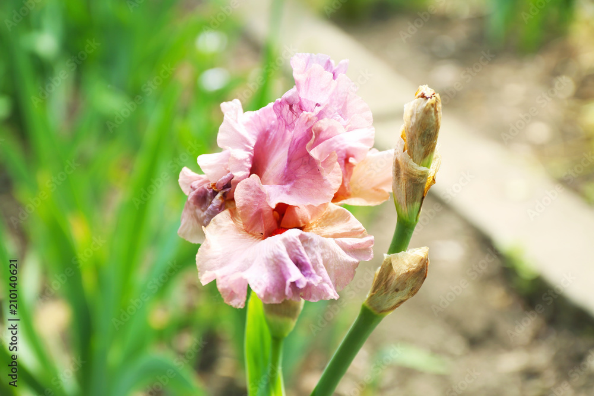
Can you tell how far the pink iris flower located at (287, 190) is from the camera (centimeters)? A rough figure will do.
34 centimeters
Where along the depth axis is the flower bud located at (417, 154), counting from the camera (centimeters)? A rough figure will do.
34 centimeters
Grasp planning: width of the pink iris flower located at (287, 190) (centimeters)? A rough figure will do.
9 centimeters
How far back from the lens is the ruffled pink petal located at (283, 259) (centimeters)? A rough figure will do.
32 centimeters
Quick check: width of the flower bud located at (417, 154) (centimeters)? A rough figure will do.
2 centimeters
